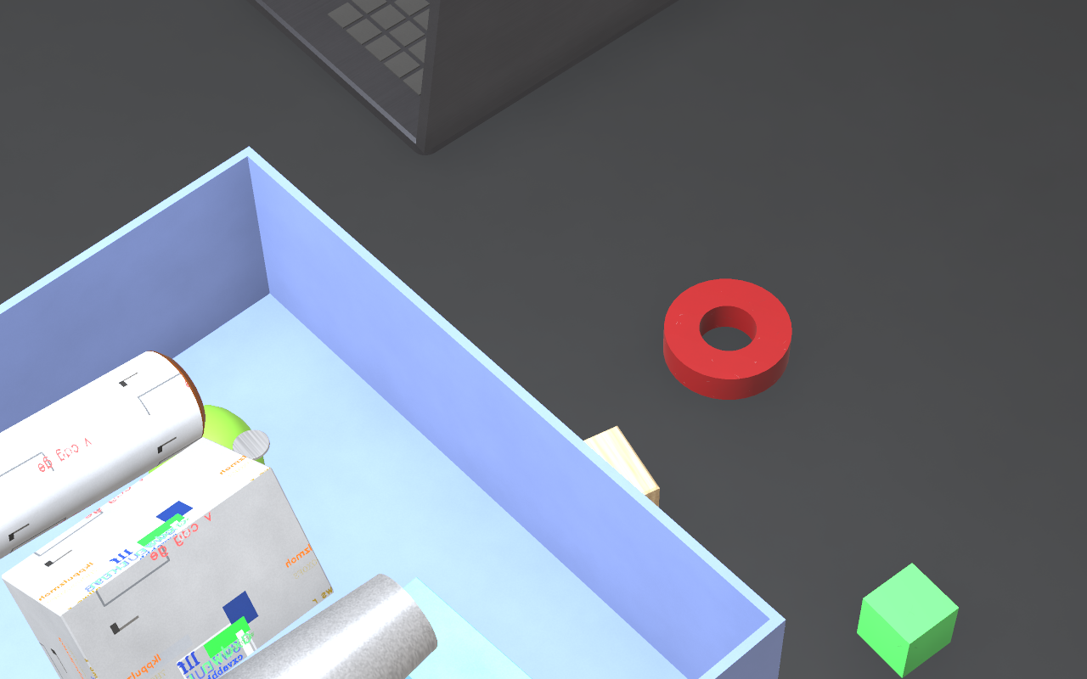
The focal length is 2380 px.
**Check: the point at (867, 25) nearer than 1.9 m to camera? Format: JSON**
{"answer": true}

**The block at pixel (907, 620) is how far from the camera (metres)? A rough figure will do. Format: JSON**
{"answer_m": 1.2}

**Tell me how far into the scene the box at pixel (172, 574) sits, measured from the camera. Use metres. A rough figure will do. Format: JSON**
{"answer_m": 1.1}

